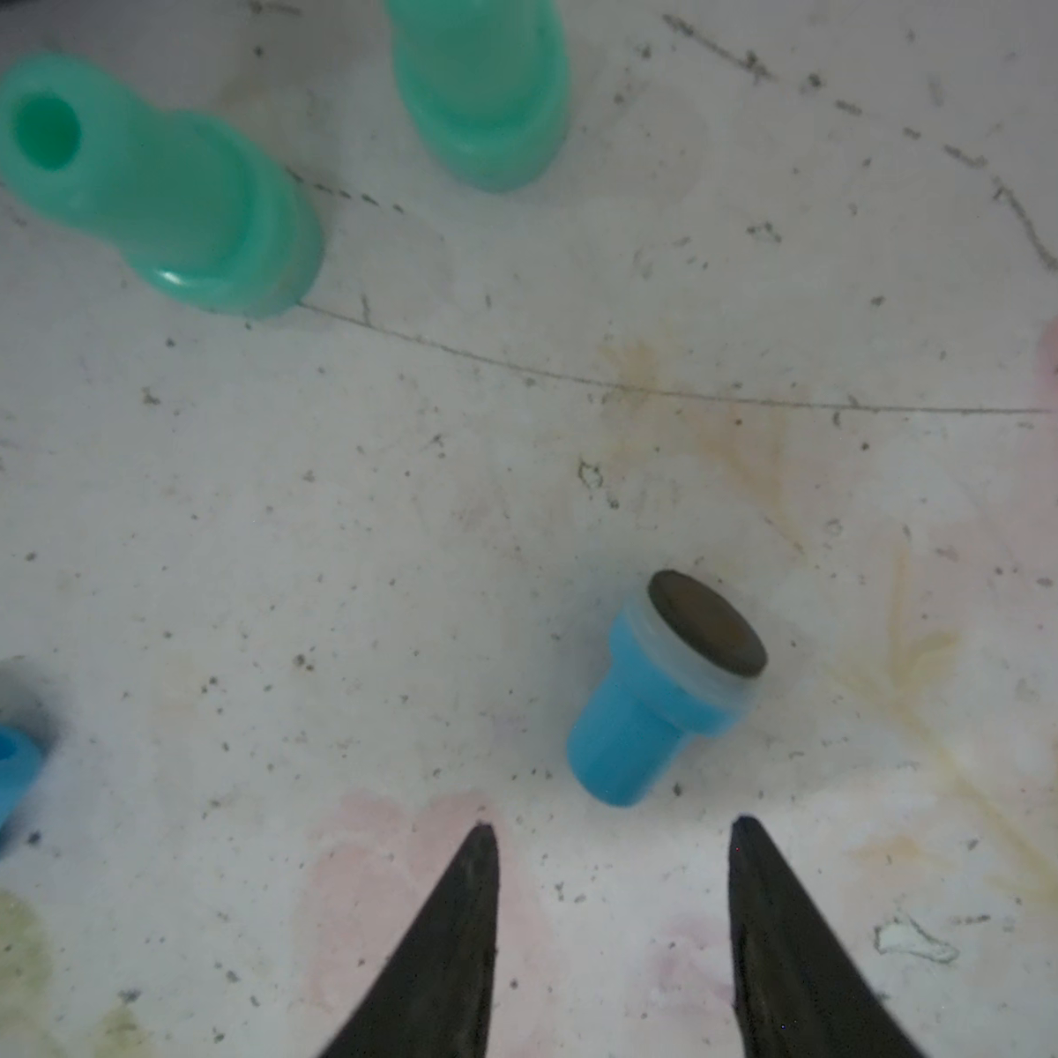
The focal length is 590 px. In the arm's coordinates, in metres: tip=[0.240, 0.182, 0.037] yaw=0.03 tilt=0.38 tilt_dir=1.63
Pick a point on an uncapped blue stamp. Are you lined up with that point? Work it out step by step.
Uncapped blue stamp: pixel (663, 691)
Spot straight below the gripper: (612, 824)
Gap right in the image ≈ 0.008 m
Gap up in the image ≈ 0.026 m
Image right, in the arm's axes = (cos(yaw), sin(yaw)) = (cos(0.03), sin(0.03)) = (1.000, 0.030)
Image up, in the arm's axes = (-sin(yaw), cos(yaw)) = (-0.030, 1.000)
Move = gap right × image right + gap up × image up = 0.008 × (1.000, 0.030) + 0.026 × (-0.030, 1.000) = (0.007, 0.026) m
Goal = tip + move = (0.240, 0.182) + (0.007, 0.026) = (0.247, 0.208) m
Distance to move = √(0.007² + 0.026²) = 0.027 m
Lined up (within 0.02 m)? 0.027 ≥ 0.02, so no
